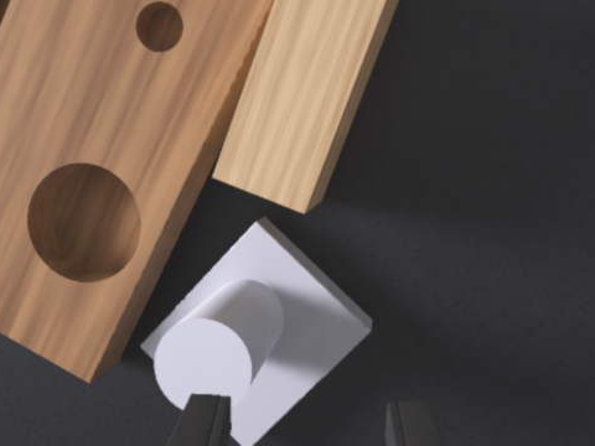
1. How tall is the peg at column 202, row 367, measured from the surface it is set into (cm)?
6.3 centimetres.
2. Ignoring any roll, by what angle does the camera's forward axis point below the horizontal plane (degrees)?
79 deg.
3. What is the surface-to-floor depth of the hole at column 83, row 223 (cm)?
2.0 centimetres.
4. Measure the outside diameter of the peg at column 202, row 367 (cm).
3.3 centimetres.
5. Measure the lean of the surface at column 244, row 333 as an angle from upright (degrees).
1 deg.
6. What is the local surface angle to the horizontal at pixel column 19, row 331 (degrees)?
0 deg.
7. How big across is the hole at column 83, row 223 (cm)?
5.0 centimetres.
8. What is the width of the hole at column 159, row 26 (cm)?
2.0 centimetres.
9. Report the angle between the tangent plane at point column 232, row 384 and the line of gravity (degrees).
90 deg.
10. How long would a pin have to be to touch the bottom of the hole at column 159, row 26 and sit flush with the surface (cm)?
1.0 centimetres.
